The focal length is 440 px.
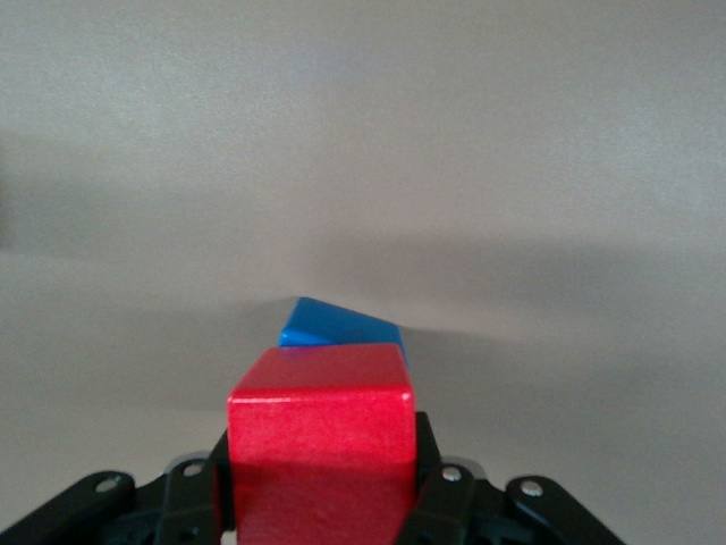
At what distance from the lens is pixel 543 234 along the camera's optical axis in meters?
0.198

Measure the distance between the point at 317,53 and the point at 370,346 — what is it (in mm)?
123

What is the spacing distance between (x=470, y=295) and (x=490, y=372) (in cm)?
4.0

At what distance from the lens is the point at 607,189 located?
0.194 m

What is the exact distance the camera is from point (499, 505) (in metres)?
0.108

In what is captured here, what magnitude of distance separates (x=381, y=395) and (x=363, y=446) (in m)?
0.015

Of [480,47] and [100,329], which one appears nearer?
[480,47]

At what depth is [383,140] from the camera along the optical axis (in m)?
0.190

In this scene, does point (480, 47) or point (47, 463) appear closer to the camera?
point (480, 47)

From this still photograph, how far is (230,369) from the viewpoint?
0.212 meters

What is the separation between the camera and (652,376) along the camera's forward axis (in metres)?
0.212

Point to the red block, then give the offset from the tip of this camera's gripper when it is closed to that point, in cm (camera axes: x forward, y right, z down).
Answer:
(320, 437), offset (-4.5, -0.1, -1.6)

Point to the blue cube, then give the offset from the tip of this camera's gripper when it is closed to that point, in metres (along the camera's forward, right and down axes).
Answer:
[340, 325], offset (0.022, 0.000, -0.038)

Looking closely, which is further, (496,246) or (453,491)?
(496,246)

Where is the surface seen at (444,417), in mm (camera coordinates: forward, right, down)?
(217, 39, 71)

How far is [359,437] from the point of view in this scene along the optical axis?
119mm

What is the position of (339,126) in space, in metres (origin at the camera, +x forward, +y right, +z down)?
(0.189, -0.011, -0.064)

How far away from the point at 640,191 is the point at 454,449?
0.150 meters

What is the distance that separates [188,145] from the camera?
0.191m
